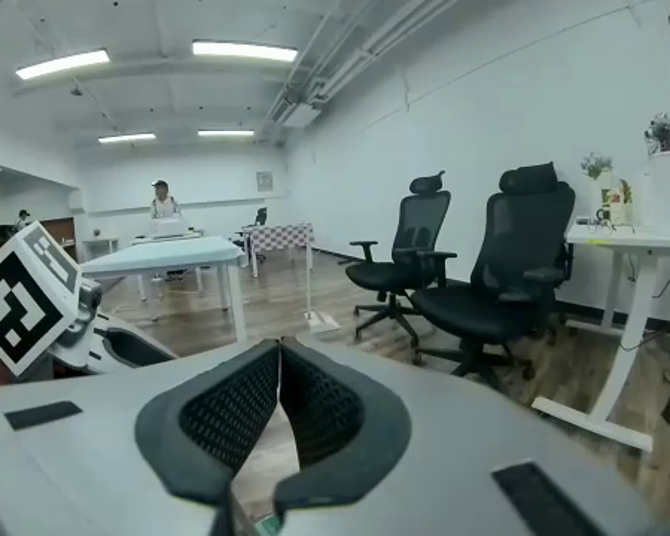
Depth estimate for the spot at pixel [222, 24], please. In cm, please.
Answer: About 160.5 centimetres.
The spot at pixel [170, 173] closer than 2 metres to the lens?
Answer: no
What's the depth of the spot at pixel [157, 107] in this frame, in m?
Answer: 2.786 metres, roughly.
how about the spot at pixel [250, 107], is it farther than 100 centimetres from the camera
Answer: yes
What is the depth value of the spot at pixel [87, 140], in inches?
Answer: 101.1 inches, roughly.
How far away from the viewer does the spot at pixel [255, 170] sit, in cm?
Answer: The depth is 504.3 centimetres.
